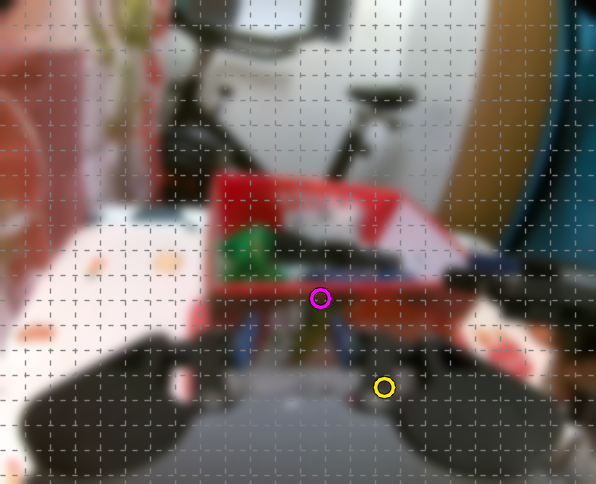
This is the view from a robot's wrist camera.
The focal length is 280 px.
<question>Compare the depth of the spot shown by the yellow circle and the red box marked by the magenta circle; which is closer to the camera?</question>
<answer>The spot shown by the yellow circle.</answer>
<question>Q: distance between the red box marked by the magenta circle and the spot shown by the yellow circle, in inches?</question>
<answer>5.6 in.</answer>
